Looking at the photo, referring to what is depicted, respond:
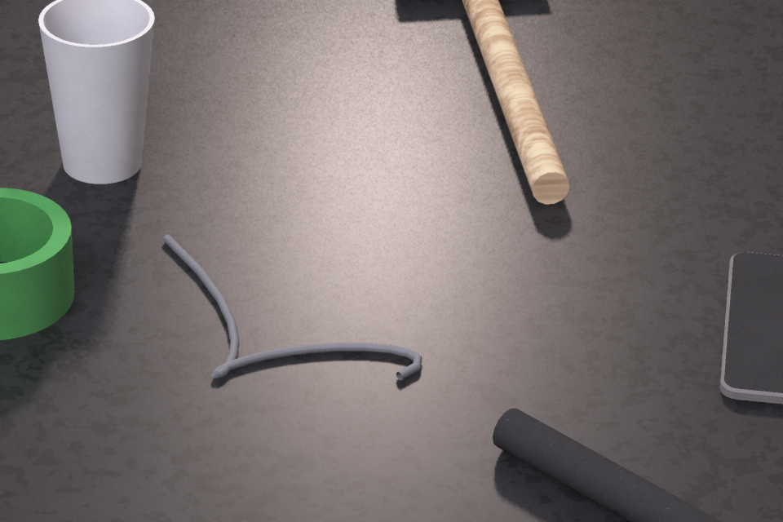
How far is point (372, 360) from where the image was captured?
1.728 meters

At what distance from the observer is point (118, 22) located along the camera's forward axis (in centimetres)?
188.6

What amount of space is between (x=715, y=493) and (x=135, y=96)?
482mm

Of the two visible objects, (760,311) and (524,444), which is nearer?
(524,444)

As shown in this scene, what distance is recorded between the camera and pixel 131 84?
6.066ft

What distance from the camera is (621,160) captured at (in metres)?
1.928

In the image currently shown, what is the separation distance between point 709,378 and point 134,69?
0.423 metres

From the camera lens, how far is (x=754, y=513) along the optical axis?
161.2 cm

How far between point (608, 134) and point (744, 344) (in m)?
0.267

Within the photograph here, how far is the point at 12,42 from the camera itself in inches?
80.49

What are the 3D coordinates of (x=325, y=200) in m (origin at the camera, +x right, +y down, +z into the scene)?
(-0.044, -0.040, 1.878)

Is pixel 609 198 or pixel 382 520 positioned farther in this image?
pixel 609 198

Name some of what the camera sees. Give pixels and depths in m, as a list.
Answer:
- cup (99, 84): 1.837 m

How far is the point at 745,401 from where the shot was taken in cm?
170.1

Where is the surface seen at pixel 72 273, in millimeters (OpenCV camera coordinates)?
(-197, 8, 1770)

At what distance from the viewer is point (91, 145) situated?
1869 millimetres

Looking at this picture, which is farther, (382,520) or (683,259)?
(683,259)

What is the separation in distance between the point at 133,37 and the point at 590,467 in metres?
0.440
